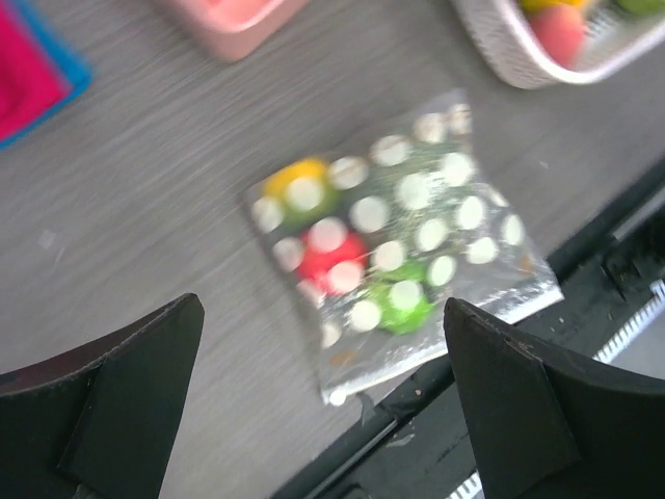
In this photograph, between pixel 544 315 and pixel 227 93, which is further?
pixel 544 315

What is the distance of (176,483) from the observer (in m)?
0.396

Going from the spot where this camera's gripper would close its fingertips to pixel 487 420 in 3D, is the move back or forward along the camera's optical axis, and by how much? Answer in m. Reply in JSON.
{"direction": "back", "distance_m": 0.041}

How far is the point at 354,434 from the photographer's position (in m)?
0.449

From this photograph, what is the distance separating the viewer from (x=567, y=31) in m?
0.426

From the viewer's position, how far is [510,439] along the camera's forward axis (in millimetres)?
96

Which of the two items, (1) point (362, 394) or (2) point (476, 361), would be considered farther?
(1) point (362, 394)

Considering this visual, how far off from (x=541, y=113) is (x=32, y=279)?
0.586m

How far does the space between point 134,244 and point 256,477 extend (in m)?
0.265

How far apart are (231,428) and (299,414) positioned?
2.78 inches

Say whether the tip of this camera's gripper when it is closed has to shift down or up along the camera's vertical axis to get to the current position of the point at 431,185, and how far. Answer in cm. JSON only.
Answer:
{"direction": "up", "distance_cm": 7.3}

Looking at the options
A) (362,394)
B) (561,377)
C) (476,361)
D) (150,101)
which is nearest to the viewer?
(561,377)

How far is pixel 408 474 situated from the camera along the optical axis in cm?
45.6

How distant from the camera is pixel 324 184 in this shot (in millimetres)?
346

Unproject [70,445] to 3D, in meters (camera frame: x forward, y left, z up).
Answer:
(0.072, 0.047, -0.034)

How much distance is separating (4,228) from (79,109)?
0.413ft

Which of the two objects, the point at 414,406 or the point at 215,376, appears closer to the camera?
the point at 215,376

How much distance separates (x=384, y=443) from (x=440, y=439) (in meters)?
0.067

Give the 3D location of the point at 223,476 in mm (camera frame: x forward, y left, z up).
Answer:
(408, 111, -227)

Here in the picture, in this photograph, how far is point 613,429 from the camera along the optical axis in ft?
0.202

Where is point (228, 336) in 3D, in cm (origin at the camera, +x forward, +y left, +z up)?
(41.0, 10.6, -8.5)

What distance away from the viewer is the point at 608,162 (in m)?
0.534

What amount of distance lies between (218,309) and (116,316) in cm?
9.4

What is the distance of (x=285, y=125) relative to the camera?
0.425 metres

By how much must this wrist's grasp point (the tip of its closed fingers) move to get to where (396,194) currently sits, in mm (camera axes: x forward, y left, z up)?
(186, -55, 65)

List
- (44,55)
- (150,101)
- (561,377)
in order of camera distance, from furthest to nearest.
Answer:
(150,101)
(44,55)
(561,377)

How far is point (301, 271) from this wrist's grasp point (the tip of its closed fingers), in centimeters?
21.1
